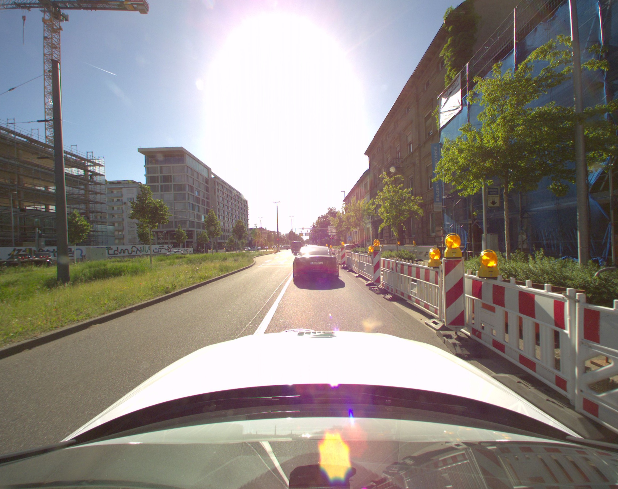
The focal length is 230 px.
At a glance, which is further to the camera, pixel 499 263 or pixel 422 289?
pixel 499 263

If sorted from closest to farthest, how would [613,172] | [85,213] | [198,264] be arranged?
[613,172] → [198,264] → [85,213]

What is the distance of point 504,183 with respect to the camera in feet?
22.7

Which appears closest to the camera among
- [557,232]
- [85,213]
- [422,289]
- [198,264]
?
[422,289]

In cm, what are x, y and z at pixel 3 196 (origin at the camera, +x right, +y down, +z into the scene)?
(-4493, -663, 3351)

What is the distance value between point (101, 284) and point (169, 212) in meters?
8.80

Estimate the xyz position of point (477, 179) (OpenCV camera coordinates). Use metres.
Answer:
(5.14, -1.96, 7.22)

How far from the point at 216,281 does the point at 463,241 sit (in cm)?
1220

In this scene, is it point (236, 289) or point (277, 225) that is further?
point (277, 225)

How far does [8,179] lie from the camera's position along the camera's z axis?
117 feet

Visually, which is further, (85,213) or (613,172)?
(85,213)

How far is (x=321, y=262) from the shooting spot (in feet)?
30.2

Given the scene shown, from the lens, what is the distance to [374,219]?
110ft

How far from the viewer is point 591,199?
6.38 m

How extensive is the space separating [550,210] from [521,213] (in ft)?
3.69

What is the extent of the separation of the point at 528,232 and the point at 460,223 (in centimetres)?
276

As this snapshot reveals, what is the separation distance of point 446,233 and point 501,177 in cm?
697

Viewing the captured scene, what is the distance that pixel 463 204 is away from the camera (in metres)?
14.3

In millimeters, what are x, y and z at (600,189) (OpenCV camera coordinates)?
(9043, -1648, 7283)

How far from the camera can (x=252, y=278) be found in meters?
10.4

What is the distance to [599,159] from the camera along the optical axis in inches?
240

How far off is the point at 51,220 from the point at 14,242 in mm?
6637

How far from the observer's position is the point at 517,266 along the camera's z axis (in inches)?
238
